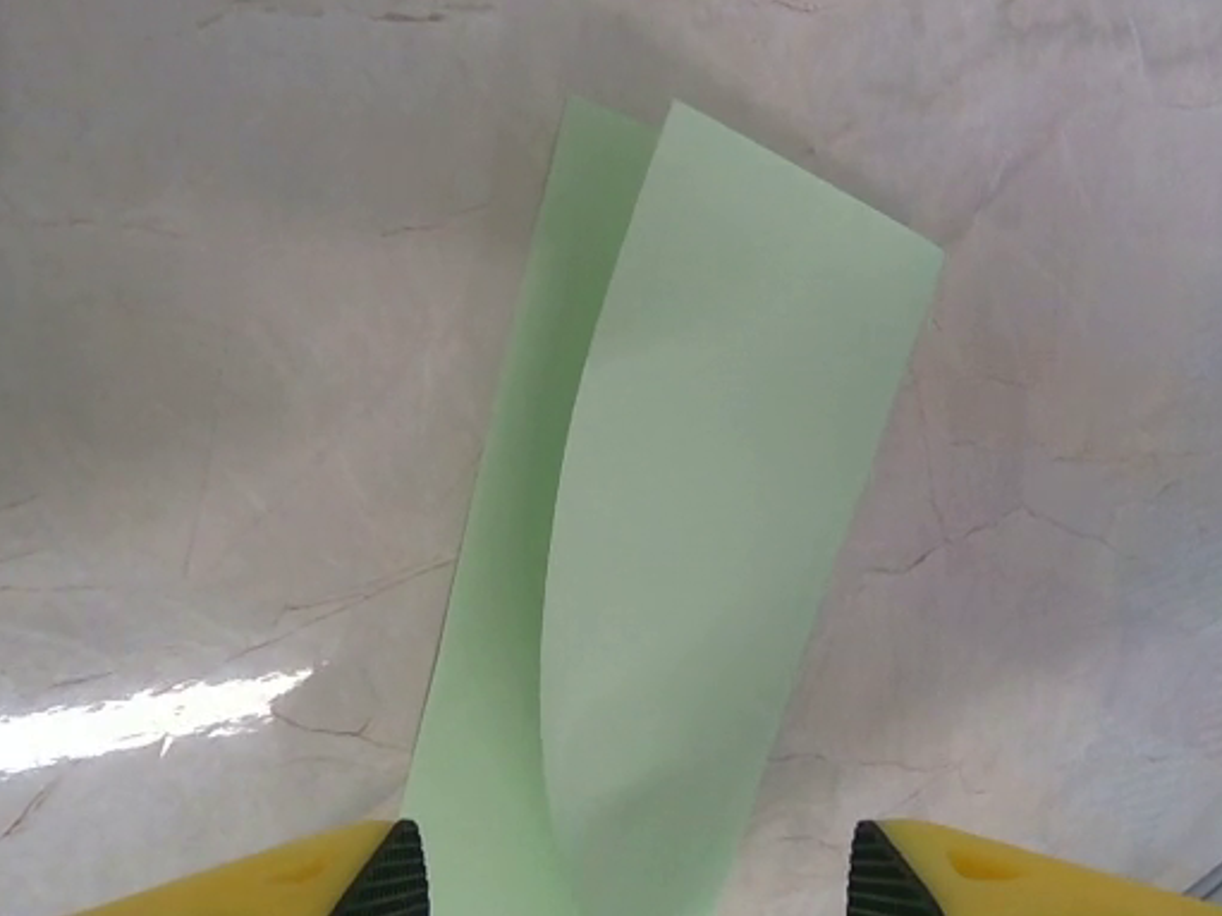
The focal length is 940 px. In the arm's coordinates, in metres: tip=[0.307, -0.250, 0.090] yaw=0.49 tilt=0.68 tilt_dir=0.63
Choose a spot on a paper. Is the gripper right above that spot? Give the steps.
Paper: pixel (649, 556)
Where the gripper would land: (338, 613)
Gap right in the picture ~ 0.061 m
Gap up in the picture ~ -0.007 m (as if seen from straight overhead; perspective puts the point's pixel above the landing spot)
Picture right, in the arm's axes = (cos(yaw), sin(yaw)) = (cos(0.49), sin(0.49)) = (0.882, 0.471)
Picture up, in the arm's axes = (-sin(yaw), cos(yaw)) = (-0.471, 0.882)
Move = gap right * picture right + gap up * picture up = 0.061 * (0.882, 0.471) + (-0.007) * (-0.471, 0.882) = (0.057, 0.023) m
Target = tip + move = (0.307, -0.250) + (0.057, 0.023) = (0.364, -0.227) m
Length of the move = sqrt(0.057**2 + 0.023**2) = 0.061 m
Lined up (within 0.02 m)? 0.061 >= 0.02, so no
